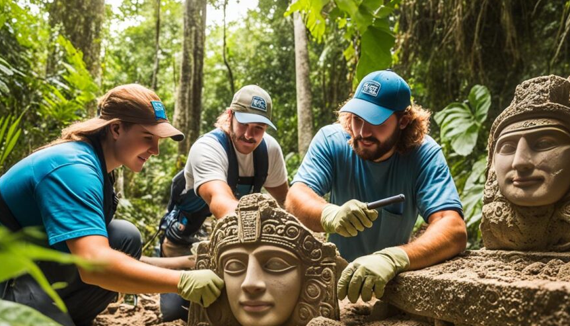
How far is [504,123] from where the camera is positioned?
212cm

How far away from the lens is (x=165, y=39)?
12056 mm

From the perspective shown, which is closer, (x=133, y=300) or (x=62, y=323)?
(x=62, y=323)

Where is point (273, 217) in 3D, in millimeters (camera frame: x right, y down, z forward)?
(-53, 241, 2015)

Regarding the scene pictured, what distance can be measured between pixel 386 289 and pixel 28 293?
1.63m

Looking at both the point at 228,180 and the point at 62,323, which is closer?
the point at 62,323

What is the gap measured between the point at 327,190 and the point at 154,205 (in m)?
4.37

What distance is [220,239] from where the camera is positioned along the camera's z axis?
6.71 feet

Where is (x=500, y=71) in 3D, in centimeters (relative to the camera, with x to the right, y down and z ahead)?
(228, -97, 493)

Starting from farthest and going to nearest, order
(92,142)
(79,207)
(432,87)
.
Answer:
(432,87) → (92,142) → (79,207)

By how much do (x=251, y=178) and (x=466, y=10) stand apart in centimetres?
292

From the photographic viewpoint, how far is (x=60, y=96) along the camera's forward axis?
13.9 ft

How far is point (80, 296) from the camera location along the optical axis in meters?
2.32

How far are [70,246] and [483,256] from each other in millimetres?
1748

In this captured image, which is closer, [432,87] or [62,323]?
[62,323]

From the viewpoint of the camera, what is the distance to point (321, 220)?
2243 mm

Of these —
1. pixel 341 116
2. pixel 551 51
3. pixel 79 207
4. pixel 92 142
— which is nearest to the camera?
pixel 79 207

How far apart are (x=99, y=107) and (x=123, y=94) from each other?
0.25 meters

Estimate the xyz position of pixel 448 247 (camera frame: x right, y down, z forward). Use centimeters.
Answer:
(72, 37, 205)

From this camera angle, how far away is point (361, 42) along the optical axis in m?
1.61

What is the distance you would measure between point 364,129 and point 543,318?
1.31 meters

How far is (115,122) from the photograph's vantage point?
218cm

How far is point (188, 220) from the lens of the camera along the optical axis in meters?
3.18
